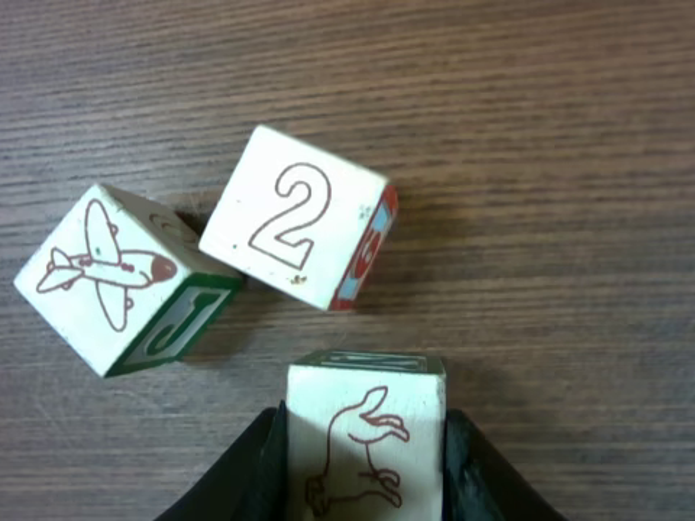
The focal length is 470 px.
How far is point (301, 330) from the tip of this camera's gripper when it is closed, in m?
0.04

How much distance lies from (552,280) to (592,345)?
1.8cm

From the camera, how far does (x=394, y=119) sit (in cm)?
12.4

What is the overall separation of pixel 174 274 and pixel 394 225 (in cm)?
5.4

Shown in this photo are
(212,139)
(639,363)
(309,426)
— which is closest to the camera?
(309,426)

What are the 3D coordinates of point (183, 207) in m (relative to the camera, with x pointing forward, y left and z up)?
(0.130, 0.045, 0.014)

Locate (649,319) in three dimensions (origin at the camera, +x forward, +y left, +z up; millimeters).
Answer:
(108, -72, -14)

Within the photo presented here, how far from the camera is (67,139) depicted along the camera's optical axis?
13.9cm

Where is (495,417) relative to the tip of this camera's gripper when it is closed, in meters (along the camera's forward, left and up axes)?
(0.017, -0.032, -0.003)

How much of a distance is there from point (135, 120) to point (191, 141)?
1.9 centimetres

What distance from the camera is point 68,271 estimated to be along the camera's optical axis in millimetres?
100

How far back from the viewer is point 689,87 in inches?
4.41

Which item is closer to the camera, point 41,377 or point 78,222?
point 78,222

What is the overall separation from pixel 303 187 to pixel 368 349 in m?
0.05

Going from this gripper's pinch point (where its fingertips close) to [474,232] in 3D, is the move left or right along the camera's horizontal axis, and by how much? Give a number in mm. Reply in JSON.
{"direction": "right", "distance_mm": 29}

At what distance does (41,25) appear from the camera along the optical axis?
144 millimetres

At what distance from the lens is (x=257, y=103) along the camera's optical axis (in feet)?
0.43

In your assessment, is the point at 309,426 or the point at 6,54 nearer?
the point at 309,426

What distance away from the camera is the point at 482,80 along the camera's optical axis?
0.398ft

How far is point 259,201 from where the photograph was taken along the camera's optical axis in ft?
0.31

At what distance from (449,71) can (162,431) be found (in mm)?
121

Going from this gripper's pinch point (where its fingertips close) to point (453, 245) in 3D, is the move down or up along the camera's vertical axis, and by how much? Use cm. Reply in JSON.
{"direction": "up", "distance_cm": 3.8}

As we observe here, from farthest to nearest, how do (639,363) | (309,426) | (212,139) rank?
(212,139), (639,363), (309,426)

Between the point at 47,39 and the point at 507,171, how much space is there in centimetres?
14.1

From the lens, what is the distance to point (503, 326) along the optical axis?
11.3cm

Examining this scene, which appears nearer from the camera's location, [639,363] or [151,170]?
[639,363]

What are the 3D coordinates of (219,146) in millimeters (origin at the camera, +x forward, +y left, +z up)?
(131, 35, 31)
